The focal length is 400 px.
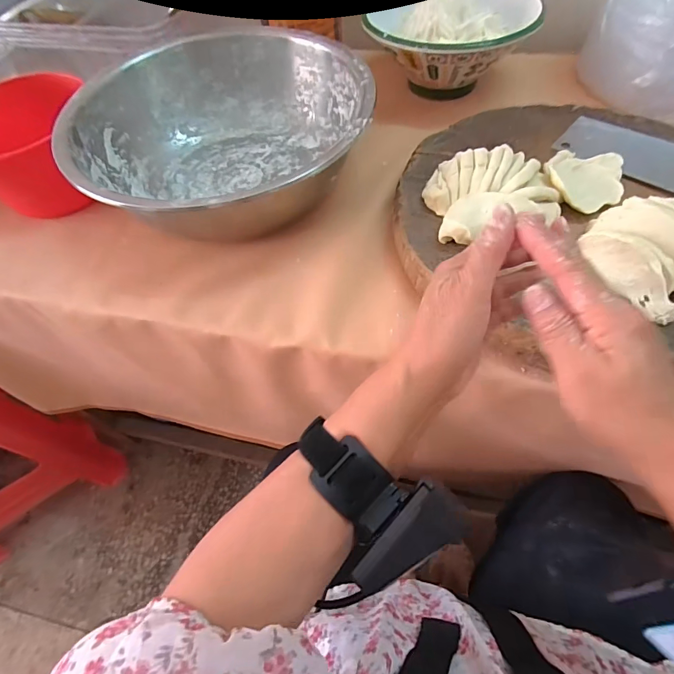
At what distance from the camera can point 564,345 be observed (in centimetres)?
21.7

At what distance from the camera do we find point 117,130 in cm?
51.8

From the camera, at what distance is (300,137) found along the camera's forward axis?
56.9 centimetres

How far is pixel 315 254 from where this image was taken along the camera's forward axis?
1.478 feet

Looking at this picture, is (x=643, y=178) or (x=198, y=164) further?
(x=198, y=164)

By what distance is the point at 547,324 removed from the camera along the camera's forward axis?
0.227m

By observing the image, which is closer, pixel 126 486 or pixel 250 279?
pixel 250 279

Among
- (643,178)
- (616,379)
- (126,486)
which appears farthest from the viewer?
(126,486)

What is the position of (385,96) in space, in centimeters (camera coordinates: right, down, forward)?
(8.0, -39.4, 66.3)

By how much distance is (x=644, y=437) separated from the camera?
0.199 m

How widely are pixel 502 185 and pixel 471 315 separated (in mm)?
223

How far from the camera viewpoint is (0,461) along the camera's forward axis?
1112 mm

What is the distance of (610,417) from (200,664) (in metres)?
0.224

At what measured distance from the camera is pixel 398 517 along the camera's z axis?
235 millimetres

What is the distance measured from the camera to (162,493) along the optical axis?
39.70 inches

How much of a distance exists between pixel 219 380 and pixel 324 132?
1.178 feet

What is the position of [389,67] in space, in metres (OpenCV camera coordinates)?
(0.083, -0.426, 0.639)

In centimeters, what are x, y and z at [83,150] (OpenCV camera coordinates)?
(-28.6, -21.0, 45.7)

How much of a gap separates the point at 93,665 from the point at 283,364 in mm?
270

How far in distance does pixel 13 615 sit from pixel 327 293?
1033 millimetres

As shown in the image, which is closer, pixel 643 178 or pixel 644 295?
pixel 644 295

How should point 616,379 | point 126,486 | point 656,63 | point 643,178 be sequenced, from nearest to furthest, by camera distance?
point 616,379
point 643,178
point 656,63
point 126,486

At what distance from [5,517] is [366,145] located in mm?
1155
